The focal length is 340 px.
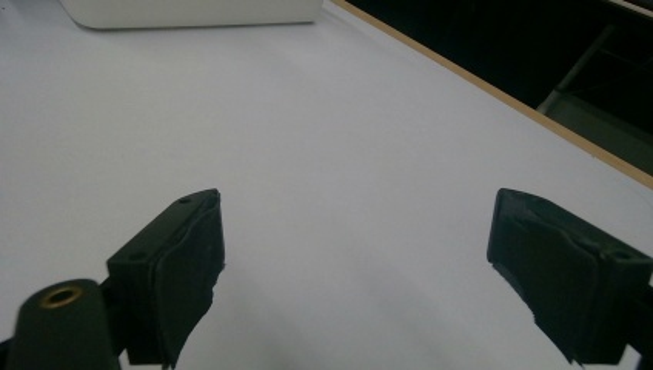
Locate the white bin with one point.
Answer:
[191,13]

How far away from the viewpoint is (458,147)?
295 millimetres

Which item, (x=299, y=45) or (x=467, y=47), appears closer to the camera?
(x=299, y=45)

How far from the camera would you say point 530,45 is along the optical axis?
152.5 centimetres

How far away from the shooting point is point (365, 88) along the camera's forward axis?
33.0 centimetres

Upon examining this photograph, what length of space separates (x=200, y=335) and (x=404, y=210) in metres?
0.139

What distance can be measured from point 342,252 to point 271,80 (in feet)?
0.592

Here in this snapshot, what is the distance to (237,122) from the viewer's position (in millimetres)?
241

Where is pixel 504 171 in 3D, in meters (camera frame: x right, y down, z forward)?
(0.152, -0.011, 0.285)

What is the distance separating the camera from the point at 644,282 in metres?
0.063

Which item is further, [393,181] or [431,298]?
[393,181]

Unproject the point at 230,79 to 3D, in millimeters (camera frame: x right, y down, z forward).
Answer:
(-80, -88, 281)

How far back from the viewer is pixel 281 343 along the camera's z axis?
0.459 ft

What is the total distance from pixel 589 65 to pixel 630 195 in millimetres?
1418

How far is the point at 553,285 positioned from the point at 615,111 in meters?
1.883

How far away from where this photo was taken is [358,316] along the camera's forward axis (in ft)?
0.516

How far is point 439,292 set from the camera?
17.9 centimetres
